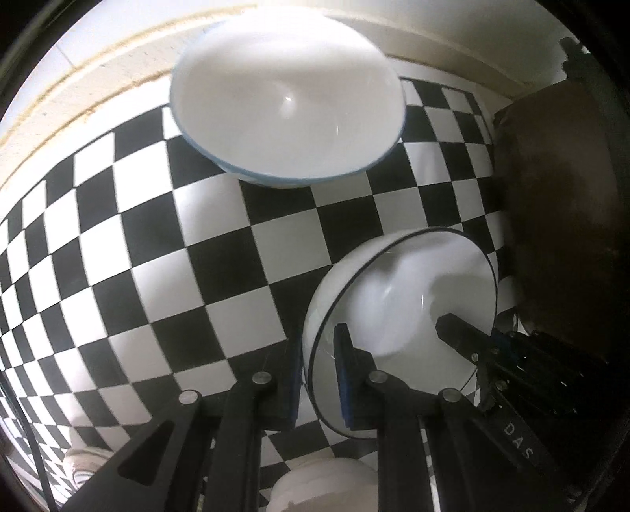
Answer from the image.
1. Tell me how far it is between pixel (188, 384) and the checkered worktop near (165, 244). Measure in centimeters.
10.2 cm.
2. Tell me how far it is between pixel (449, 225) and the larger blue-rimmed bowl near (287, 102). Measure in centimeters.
17.0 cm.
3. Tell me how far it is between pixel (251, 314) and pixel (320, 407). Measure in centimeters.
7.5 cm.
